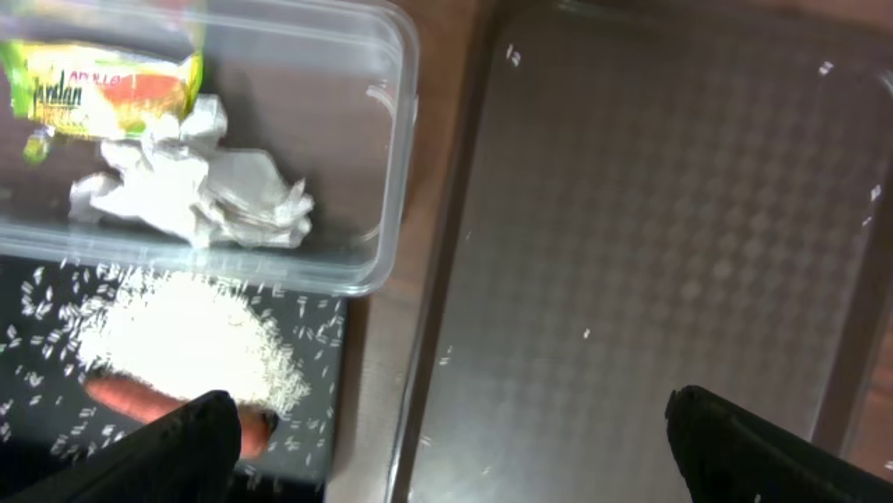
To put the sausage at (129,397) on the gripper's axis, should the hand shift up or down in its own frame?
To aim directly at the sausage at (129,397), the end effector must shift, in its own frame, down.

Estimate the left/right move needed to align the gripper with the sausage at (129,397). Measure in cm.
The left/right gap between the gripper fingers and the sausage at (129,397) measures 22.2 cm left.

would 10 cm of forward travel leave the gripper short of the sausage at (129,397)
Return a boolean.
True

